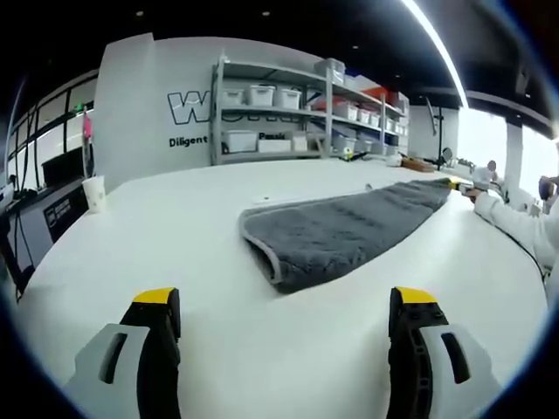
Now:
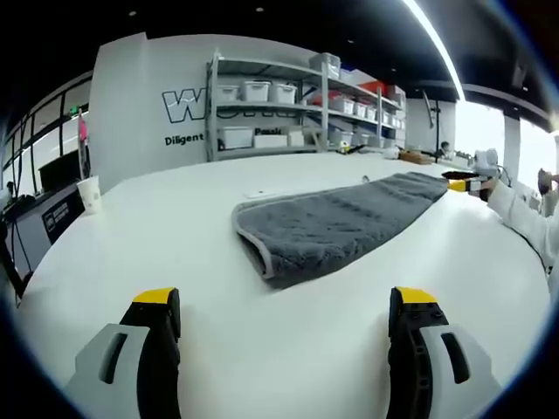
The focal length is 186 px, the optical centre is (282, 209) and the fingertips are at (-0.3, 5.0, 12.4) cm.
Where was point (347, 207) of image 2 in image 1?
[351, 215]
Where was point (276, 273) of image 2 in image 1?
[284, 279]
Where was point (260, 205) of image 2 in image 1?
[267, 211]
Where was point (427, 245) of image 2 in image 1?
[428, 253]
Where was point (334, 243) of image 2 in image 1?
[339, 251]
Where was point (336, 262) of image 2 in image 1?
[341, 269]
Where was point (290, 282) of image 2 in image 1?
[296, 287]
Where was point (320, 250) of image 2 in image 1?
[326, 258]
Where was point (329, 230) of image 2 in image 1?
[334, 237]
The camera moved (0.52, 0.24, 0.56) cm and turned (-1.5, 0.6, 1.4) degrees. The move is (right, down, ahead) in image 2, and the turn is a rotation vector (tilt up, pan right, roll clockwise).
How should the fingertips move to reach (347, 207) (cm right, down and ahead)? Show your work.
Same point in image 1: (351, 215)
Lens distortion: small
With the camera's turn undone = (351, 215) rotated by (1.5, -0.6, -1.4) degrees = (349, 208)
Shift in x = 349 - 347 = 2 px, too small to triangulate
Depth by eye ≈ 26.9 cm
Right of the camera ≈ 9.8 cm
Down from the camera ≈ -0.3 cm
Offset = (right, down, depth) - fingertips = (9.8, -0.3, 26.9) - (-0.3, 5.0, 12.4) = (10.1, -5.3, 14.5) cm
If I closed now, would that point be between the fingertips? no
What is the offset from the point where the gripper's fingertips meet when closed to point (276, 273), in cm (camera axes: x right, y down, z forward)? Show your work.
Same point in image 1: (284, 279)
Lens distortion: small
With the camera's turn undone = (284, 279) rotated by (1.5, -0.6, -1.4) degrees = (284, 273)
Shift in x = 284 - 276 = 8 px, too small to triangulate
Depth by eye ≈ 13.7 cm
Right of the camera ≈ -0.5 cm
Down from the camera ≈ 5.0 cm
Offset = (right, down, depth) - fingertips = (-0.5, 5.0, 13.7) - (-0.3, 5.0, 12.4) = (-0.2, 0.0, 1.3) cm
If I closed now, would that point be between the fingertips? maybe
